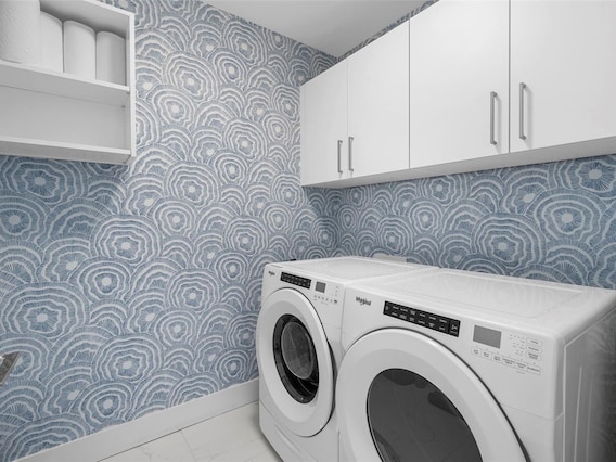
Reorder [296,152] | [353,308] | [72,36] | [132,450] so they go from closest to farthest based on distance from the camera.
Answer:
[353,308], [72,36], [132,450], [296,152]

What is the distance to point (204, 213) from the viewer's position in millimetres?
1919

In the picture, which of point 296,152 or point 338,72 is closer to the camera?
point 338,72

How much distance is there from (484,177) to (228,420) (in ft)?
6.42

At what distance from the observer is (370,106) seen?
5.56 feet

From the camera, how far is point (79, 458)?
5.24ft

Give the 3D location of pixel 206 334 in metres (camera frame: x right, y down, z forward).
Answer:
(-0.60, 0.62, 1.96)

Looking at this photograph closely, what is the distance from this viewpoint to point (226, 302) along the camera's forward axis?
202cm

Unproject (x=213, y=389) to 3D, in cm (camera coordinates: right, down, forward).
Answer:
(-58, 97, 199)

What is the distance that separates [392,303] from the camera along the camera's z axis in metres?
1.02

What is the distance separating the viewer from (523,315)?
84 cm

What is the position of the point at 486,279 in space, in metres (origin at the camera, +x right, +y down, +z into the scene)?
(0.74, 0.20, 1.35)

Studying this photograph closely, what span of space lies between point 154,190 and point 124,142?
0.90ft

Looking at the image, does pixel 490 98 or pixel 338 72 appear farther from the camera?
pixel 338 72

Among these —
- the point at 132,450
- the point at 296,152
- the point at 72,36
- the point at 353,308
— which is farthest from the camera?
the point at 296,152

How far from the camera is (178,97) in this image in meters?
1.83

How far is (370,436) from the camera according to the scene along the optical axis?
1.11 meters

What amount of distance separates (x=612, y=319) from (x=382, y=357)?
723 millimetres

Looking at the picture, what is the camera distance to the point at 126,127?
5.26ft

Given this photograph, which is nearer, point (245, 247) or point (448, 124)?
point (448, 124)

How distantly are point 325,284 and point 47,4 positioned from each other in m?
1.61

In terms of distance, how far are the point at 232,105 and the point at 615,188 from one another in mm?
1897

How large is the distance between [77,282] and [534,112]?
2.03 metres
